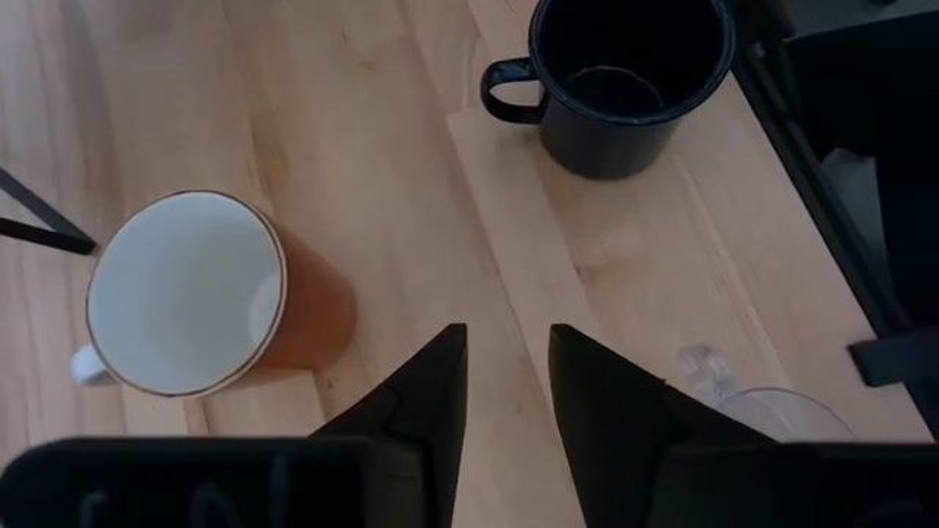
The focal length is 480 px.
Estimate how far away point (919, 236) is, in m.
0.285
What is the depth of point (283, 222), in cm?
33.6
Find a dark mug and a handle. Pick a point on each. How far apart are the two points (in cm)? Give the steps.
Dark mug: at (631, 57), depth ≈ 31.6 cm
Handle: at (90, 371), depth ≈ 22.0 cm
Difference in the image plane ≈ 34.3 cm
Depth difference = 31.6 - 22.0 = 9.6 cm
Distance = √(difference in the image plane² + depth difference²) = √(34.3² + 9.6²) = 35.6 cm
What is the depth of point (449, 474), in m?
0.079
